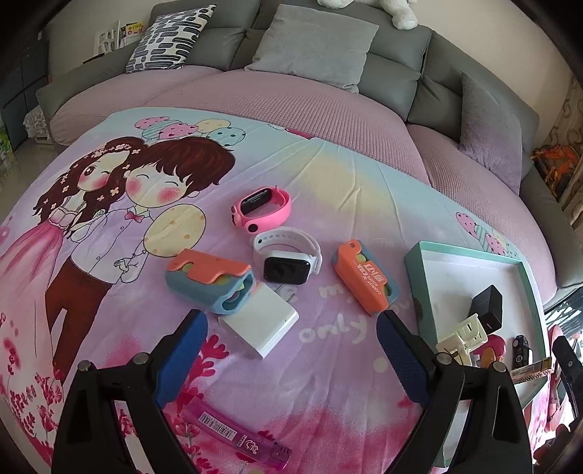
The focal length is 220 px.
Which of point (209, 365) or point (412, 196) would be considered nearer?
point (209, 365)

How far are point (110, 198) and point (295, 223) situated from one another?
8.88 inches

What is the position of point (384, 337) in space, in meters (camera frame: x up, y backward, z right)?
(-0.044, -0.102, 0.048)

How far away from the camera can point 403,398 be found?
14.4cm

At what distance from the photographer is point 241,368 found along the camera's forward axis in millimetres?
145

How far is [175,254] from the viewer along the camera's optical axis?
18.5cm

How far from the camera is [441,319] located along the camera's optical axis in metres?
0.189

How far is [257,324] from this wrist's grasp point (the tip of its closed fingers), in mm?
29

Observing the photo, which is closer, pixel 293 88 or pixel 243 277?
pixel 243 277

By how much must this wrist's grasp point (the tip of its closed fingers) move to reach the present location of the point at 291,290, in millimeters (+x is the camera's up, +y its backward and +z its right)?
(2, -59, 1)

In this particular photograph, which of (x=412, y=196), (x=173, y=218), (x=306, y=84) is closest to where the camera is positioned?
(x=173, y=218)

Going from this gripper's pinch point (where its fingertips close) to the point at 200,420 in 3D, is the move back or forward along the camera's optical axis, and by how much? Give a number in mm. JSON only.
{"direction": "back", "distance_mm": 22}

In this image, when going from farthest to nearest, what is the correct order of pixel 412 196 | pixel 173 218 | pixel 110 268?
pixel 412 196 > pixel 173 218 > pixel 110 268

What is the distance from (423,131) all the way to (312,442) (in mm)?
916

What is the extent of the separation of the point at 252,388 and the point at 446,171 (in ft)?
1.966

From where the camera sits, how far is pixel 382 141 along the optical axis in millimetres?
414

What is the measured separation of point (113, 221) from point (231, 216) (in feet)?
0.454

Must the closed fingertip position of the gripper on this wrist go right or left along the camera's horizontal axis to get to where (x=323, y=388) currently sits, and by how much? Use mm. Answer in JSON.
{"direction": "right", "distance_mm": 25}

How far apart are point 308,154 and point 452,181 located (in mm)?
384

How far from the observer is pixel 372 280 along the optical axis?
0.604 feet

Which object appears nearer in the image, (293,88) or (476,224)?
(476,224)

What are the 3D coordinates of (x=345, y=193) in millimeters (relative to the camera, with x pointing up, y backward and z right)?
(73, -268, 69)

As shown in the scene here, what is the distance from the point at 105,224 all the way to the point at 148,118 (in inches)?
10.26

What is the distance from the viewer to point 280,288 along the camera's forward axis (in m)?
0.188

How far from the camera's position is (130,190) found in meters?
0.210

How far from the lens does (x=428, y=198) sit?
31.2cm

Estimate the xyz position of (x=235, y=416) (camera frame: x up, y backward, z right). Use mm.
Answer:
(-116, -123, -39)
